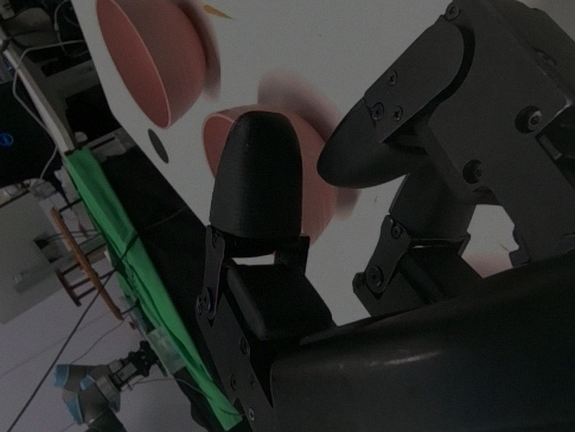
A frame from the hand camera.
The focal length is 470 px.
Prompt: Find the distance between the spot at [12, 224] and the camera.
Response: 1.67 meters

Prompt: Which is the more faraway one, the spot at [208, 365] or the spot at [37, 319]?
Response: The spot at [37, 319]

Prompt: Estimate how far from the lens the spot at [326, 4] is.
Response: 0.26 meters

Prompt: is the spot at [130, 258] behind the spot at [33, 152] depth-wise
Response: No

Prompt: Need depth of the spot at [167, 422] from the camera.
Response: 1.91 meters

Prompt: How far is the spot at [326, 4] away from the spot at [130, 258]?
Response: 0.96 meters

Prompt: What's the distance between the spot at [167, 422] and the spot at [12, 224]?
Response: 1.01 meters

